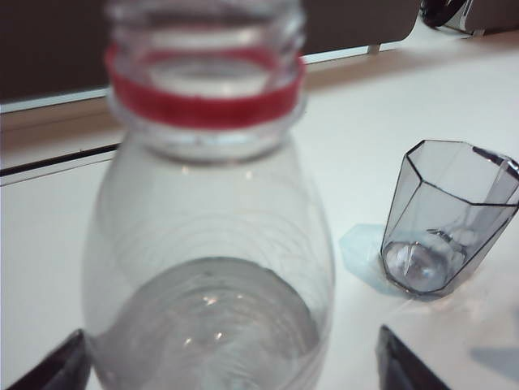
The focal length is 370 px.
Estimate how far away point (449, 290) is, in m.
0.288
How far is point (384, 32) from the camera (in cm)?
73.4
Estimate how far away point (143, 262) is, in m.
0.302
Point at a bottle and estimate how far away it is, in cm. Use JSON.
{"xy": [208, 266], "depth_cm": 30.7}
